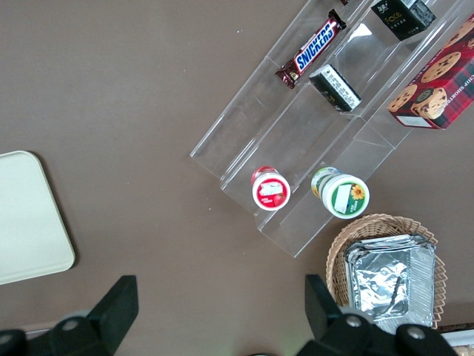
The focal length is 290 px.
If the camera pans steadily, which direction, right or left, makes the green gum at x=341, y=193 drop out of view soonest?
left
Suppose the picture is rotated 270 degrees counterclockwise. Is the green gum at x=341, y=193 then in the top or bottom half?
bottom
